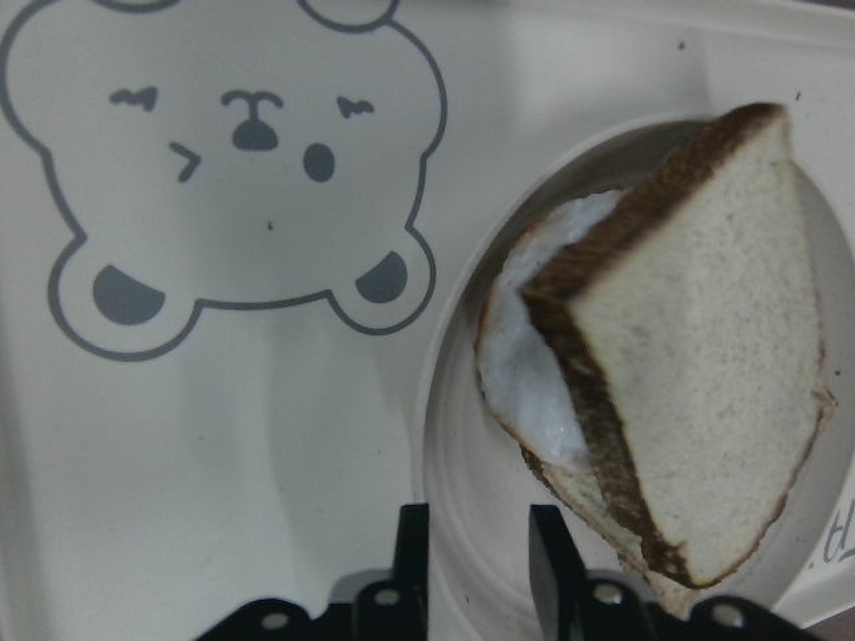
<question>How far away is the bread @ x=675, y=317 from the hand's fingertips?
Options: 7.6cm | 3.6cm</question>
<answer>7.6cm</answer>
